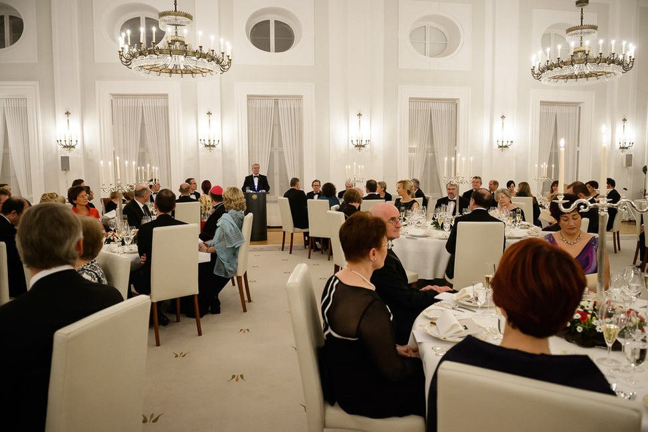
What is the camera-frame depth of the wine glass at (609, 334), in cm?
187.9
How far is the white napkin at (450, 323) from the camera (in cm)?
220.3
